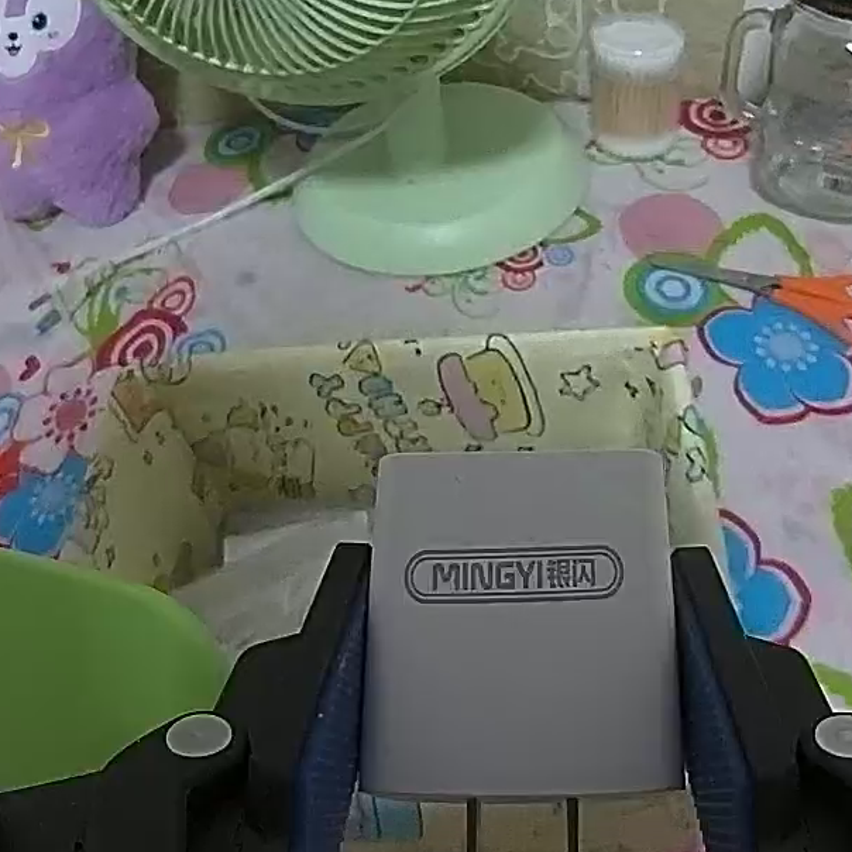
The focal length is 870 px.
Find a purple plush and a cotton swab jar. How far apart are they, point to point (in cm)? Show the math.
Purple plush: pixel (71, 122), depth ≈ 46.1 cm
Cotton swab jar: pixel (635, 51), depth ≈ 46.9 cm
Difference in the image plane ≈ 33.7 cm
Depth difference = 46.9 - 46.1 = 0.8 cm
Distance = √(difference in the image plane² + depth difference²) = √(33.7² + 0.8²) = 33.7 cm
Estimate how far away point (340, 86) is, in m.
0.365
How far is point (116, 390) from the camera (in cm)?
27.6
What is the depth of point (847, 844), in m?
0.066
